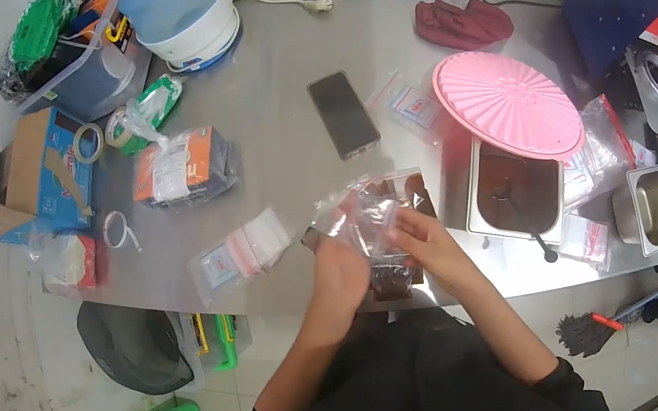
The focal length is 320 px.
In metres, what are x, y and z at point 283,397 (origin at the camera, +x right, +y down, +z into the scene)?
(-0.062, 0.224, 0.327)

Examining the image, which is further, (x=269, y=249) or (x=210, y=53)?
(x=210, y=53)

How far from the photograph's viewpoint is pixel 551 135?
40.4 centimetres

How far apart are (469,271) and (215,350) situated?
3.450 ft

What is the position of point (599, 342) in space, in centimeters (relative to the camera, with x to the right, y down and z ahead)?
(128.2, 67.6, 102.6)

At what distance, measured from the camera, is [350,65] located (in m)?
0.898

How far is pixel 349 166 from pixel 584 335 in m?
1.329

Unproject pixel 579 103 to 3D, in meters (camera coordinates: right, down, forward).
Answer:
(0.642, -0.279, 0.618)

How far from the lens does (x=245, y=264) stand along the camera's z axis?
536mm

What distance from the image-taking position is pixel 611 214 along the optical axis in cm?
46.9

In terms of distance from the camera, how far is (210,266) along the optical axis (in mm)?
559

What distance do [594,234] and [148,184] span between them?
83.8cm

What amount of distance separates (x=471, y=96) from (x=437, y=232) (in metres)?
0.252

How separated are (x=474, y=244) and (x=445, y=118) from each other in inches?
11.23

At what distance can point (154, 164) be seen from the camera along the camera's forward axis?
1.745 feet

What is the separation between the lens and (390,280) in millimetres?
496

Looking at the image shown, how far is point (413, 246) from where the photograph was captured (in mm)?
331

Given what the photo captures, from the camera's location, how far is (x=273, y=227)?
21.16 inches

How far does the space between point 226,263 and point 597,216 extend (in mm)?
774

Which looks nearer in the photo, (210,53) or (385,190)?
(385,190)
